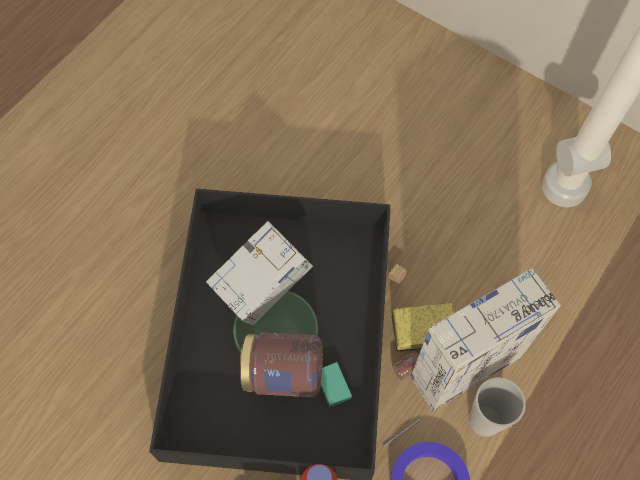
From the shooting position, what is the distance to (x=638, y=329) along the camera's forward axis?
2.06m

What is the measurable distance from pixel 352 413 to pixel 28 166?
672mm

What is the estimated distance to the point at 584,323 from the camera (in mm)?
2063

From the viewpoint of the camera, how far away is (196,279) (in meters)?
1.27

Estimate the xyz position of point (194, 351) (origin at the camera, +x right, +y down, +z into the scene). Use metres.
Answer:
(-0.187, 0.166, 1.217)

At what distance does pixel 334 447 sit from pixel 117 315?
0.39m

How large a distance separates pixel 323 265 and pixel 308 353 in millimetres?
222

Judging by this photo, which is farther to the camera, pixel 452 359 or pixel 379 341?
pixel 379 341

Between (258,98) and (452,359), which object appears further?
(258,98)

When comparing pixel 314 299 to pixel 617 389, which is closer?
pixel 314 299

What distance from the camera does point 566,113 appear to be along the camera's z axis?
1.40m

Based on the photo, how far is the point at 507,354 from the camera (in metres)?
1.11

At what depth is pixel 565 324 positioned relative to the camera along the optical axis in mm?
1241

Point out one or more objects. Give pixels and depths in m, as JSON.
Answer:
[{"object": "battery", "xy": [406, 364], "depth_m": 1.186}, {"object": "jar", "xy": [281, 364], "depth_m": 1.085}]

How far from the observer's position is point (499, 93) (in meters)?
1.42

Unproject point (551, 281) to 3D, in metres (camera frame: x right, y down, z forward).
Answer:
(0.361, 0.065, 1.271)

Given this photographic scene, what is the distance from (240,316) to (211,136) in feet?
1.23

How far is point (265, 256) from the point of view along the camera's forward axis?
45.50 inches
